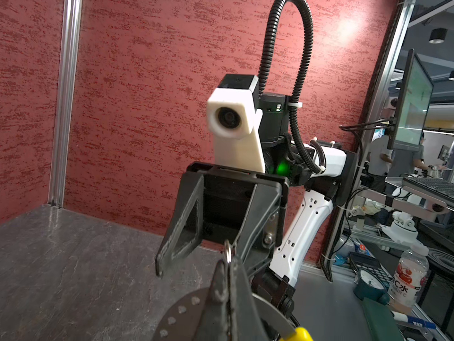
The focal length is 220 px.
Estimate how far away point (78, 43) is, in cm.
74.2
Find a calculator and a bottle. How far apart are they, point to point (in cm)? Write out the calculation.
Calculator: at (358, 257), depth ~ 85.1 cm
Bottle: at (412, 269), depth ~ 64.1 cm
Offset in the image plane ~ 7.4 cm
Depth offset = 85.1 - 64.1 = 21.0 cm
Straight-line distance = sqrt(offset in the image plane**2 + depth offset**2) = sqrt(7.4**2 + 21.0**2) = 22.3 cm
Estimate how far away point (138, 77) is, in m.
0.75
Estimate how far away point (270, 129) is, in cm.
26.2
